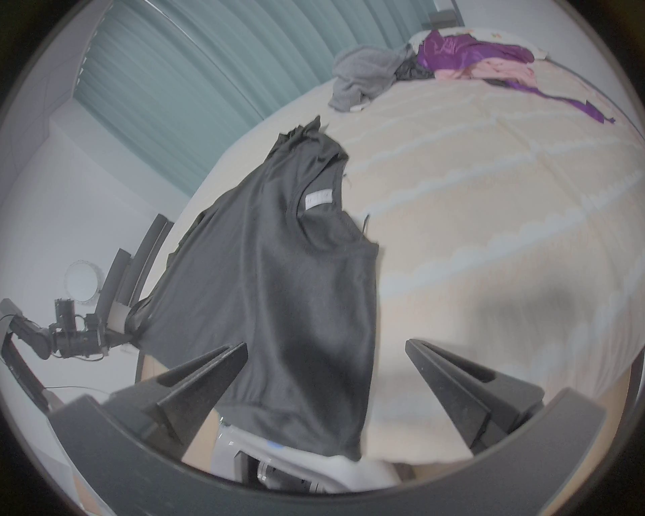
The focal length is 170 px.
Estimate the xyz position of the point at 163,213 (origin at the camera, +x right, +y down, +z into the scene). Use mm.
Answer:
(-2070, -591, 1745)

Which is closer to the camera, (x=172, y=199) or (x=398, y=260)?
(x=398, y=260)

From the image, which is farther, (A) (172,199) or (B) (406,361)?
(A) (172,199)

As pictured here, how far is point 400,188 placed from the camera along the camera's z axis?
5.87 inches

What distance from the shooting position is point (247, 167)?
45.0 centimetres

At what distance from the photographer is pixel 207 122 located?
1209mm

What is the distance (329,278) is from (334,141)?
8.28 inches

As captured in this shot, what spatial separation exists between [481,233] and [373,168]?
13.2cm

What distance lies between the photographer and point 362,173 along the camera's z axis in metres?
0.185

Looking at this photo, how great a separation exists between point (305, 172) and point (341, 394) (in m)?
0.261

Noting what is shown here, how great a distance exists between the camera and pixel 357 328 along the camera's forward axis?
0.362 feet

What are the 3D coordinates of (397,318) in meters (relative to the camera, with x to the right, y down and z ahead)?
(0.048, 0.039, 0.103)

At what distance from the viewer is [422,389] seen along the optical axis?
0.075m

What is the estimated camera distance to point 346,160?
0.212 m

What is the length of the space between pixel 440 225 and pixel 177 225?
1029mm

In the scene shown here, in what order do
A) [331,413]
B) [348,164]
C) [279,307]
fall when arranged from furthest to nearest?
1. [348,164]
2. [279,307]
3. [331,413]

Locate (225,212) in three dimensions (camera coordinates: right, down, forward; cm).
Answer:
(-20.6, -9.8, 33.9)

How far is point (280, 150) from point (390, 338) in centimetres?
39.0

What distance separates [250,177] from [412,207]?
1.162 ft

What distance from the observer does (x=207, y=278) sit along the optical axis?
242 millimetres

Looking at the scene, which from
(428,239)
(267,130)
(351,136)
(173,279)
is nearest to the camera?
(428,239)

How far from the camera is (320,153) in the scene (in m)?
0.232

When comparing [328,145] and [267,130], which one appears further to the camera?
[267,130]
